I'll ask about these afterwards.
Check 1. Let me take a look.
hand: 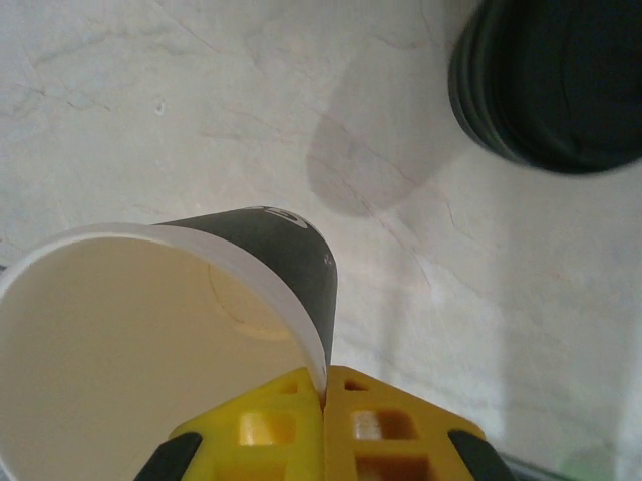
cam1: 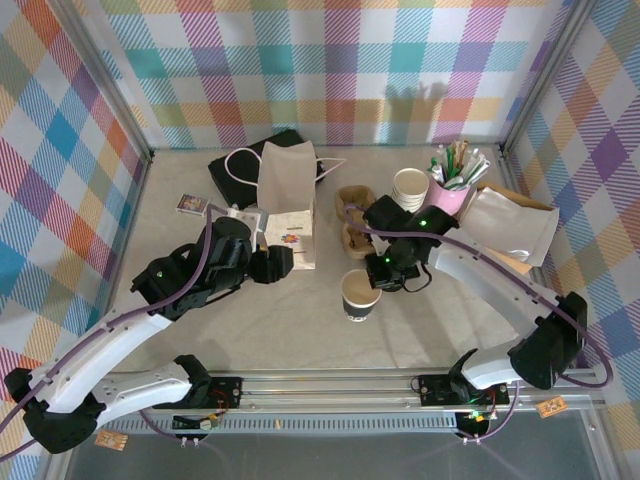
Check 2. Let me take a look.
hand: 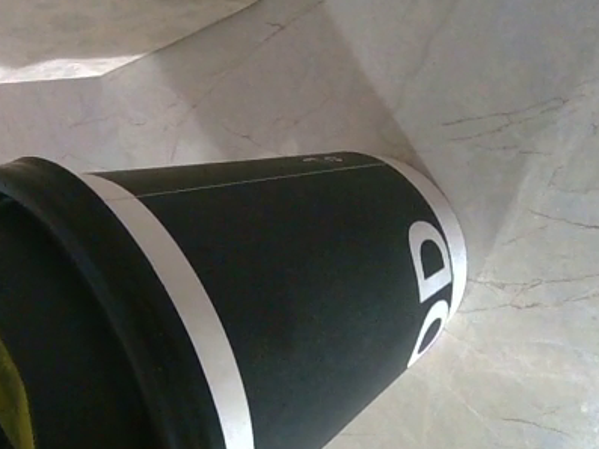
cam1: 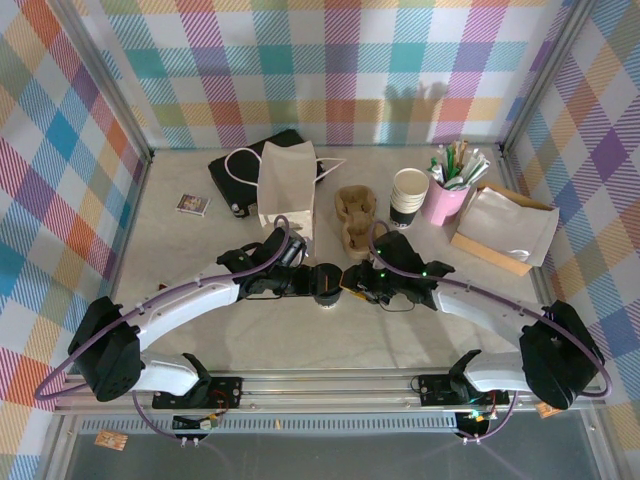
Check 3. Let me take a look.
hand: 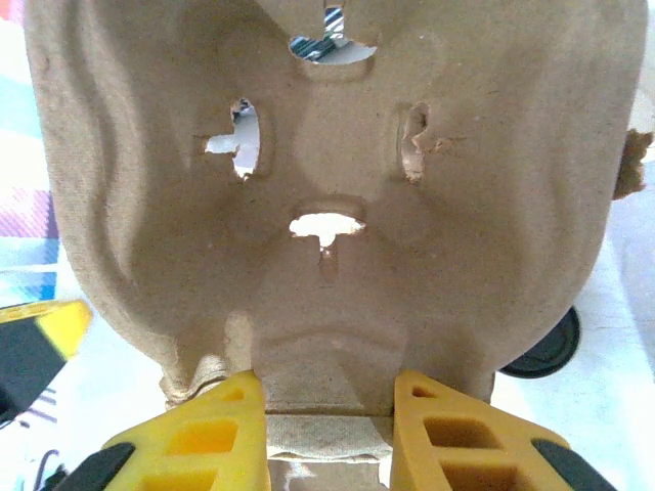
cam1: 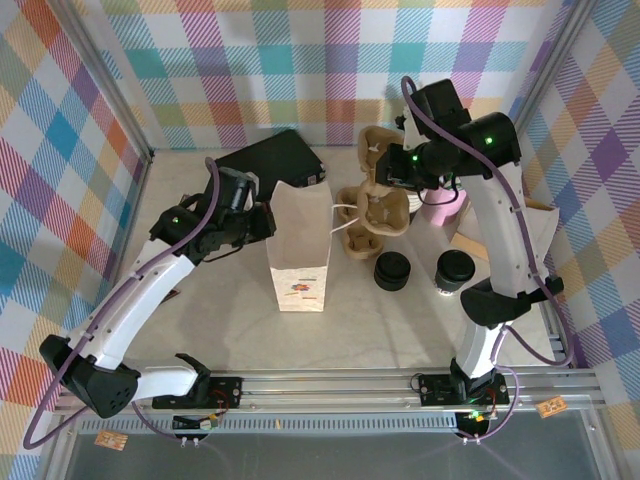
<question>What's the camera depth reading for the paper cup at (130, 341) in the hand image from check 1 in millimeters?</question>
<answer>126 millimeters</answer>
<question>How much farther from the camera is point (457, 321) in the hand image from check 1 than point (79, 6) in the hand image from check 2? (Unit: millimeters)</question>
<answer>95 millimeters</answer>
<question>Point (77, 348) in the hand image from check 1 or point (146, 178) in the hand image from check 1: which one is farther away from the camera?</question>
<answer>Point (146, 178) in the hand image from check 1</answer>
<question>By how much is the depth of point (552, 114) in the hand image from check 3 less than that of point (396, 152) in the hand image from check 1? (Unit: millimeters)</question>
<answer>156 millimeters</answer>
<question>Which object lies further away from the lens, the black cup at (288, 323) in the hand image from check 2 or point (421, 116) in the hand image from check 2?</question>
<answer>Point (421, 116) in the hand image from check 2</answer>
